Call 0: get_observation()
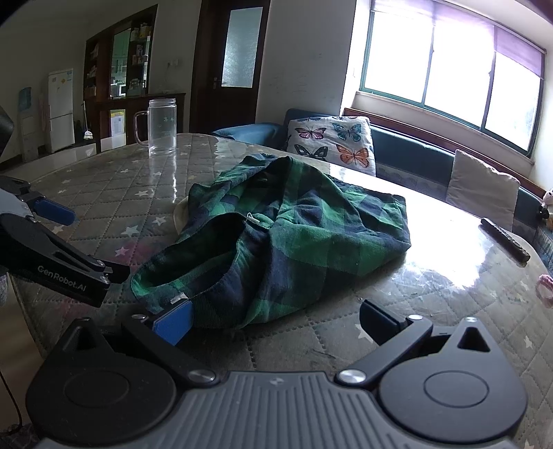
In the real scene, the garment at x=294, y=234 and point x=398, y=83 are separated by 2730 millimeters, point to point.
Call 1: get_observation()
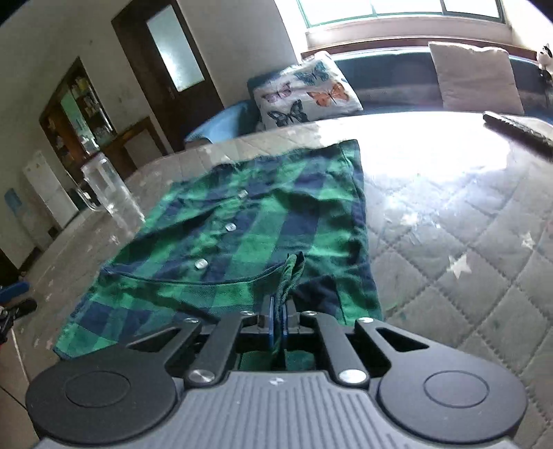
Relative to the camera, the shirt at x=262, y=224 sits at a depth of 296 millimeters.
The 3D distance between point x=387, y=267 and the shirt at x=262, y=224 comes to 151 millimeters.
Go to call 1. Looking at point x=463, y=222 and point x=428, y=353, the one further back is point x=463, y=222.
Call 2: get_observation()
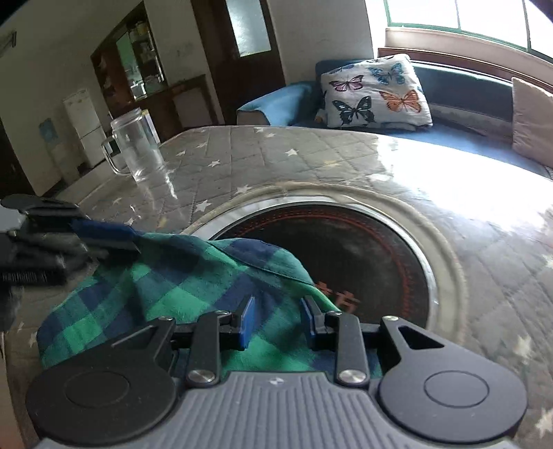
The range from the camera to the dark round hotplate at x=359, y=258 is 223 millimeters.
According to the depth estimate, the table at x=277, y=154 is 412 millimeters from the camera.
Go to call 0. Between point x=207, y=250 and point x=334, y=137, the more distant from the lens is point x=334, y=137.
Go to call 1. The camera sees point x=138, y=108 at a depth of 2281 millimeters.
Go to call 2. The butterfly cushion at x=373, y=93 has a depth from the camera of 1173 millimeters.
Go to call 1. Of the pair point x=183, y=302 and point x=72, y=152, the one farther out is point x=72, y=152.
